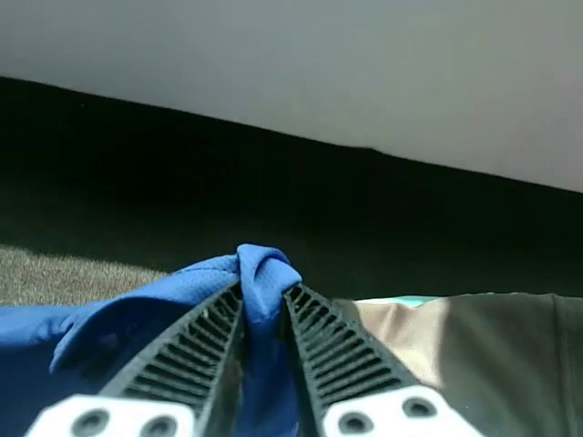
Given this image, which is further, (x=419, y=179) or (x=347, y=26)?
(x=419, y=179)

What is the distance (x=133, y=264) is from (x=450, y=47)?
11.82 inches

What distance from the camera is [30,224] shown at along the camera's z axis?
13.40 inches

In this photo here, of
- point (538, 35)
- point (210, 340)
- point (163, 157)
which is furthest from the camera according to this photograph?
point (163, 157)

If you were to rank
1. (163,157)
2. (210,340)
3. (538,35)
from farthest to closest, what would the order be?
(163,157), (538,35), (210,340)

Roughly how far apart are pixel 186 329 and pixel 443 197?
363 mm

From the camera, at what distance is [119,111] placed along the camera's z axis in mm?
418

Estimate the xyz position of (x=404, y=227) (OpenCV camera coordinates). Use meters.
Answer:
(0.110, 0.014, 0.388)

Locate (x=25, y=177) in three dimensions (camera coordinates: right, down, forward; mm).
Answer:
(-229, -31, 364)

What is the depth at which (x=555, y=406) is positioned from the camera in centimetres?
26.8

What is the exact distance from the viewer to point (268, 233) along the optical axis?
0.365m

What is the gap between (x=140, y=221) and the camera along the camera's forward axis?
0.354 meters

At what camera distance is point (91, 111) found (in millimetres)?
414

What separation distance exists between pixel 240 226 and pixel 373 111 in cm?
16.1

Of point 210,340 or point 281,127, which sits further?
point 281,127

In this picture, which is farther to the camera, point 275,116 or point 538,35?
point 275,116

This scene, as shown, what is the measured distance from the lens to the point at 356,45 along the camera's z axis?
328 millimetres

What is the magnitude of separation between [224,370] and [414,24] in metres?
0.295

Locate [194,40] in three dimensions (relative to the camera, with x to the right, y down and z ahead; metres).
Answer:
(-0.077, -0.143, 0.346)

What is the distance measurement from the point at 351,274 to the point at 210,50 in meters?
0.225

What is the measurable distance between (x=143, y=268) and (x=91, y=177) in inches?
4.13

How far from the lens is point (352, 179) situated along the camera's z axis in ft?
1.346

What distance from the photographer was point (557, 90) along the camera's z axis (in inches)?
13.28
